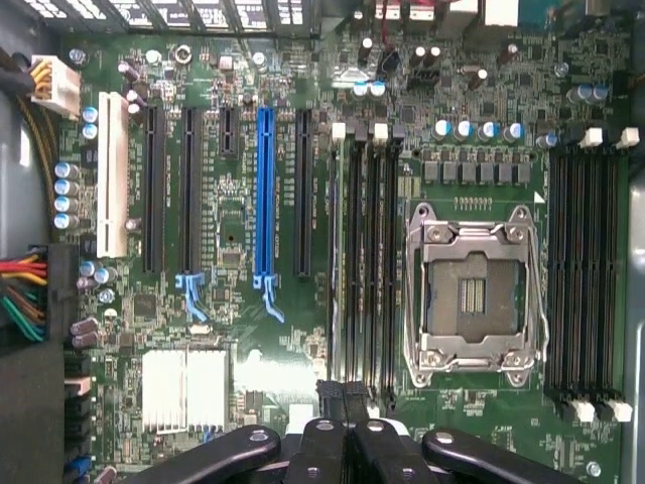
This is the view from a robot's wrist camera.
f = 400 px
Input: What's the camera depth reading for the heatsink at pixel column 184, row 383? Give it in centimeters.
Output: 21.5 centimeters.
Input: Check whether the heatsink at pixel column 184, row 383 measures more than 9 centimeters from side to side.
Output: No.
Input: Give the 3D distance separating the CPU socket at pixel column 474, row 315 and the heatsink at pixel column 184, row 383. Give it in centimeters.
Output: 16.5 centimeters.
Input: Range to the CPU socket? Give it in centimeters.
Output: 22.4 centimeters.
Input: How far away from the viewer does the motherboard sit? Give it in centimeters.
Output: 22.3 centimeters.
